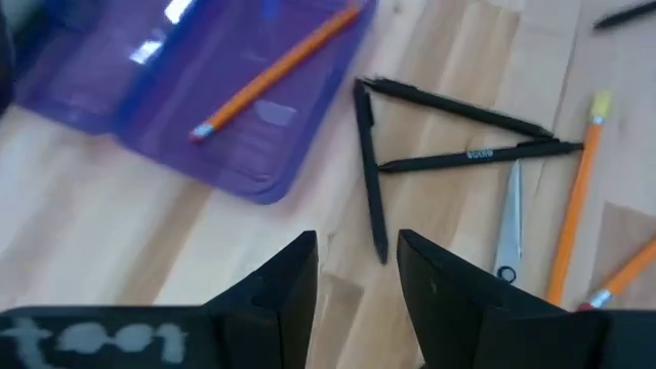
Bucketing x into two bins where bin 0 is the left half, which does the scissors blade fall in, column 0 or column 1? Answer: column 1
Where should a text box go to avoid covering the scissors blade, right or left? Answer: left
